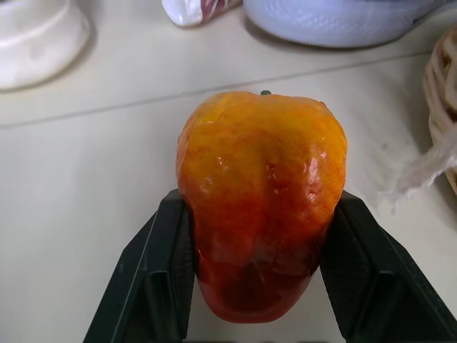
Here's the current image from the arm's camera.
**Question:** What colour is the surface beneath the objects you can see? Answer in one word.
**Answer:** White

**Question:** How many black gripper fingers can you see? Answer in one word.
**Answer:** Two

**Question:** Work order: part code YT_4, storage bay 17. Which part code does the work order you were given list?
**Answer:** The work order lists part code YT_4.

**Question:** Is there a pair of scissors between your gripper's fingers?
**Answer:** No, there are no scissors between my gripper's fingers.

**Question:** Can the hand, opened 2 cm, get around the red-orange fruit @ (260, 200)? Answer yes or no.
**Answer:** No.

